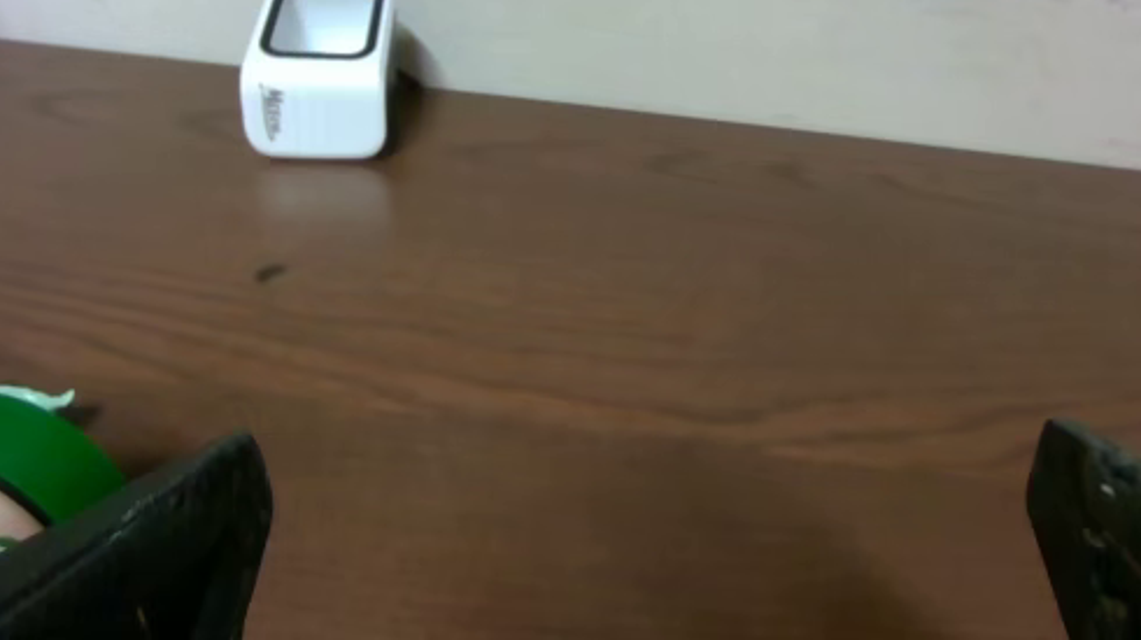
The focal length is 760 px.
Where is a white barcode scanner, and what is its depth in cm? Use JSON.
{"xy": [313, 73], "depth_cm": 46.8}
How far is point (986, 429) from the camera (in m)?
0.34
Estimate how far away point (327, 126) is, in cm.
48.0
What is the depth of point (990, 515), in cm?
30.2
